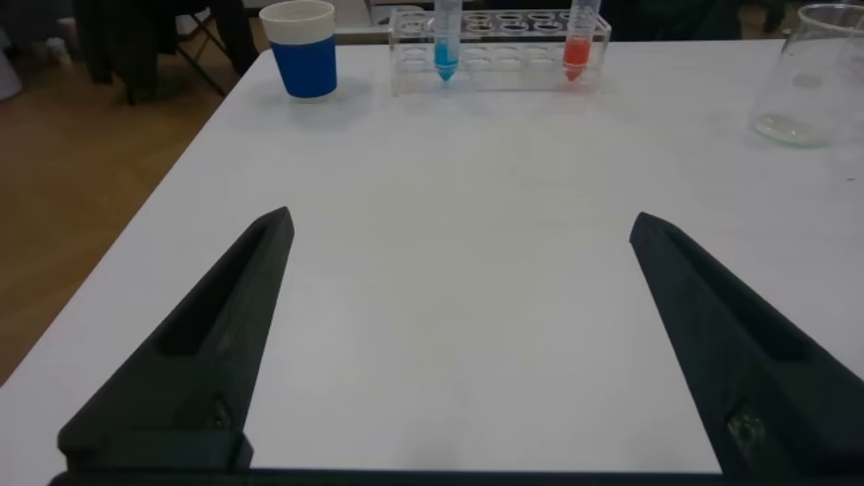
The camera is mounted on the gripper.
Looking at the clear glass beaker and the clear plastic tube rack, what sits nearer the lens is the clear glass beaker.
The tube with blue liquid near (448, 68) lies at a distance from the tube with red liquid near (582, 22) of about 14.8 cm.
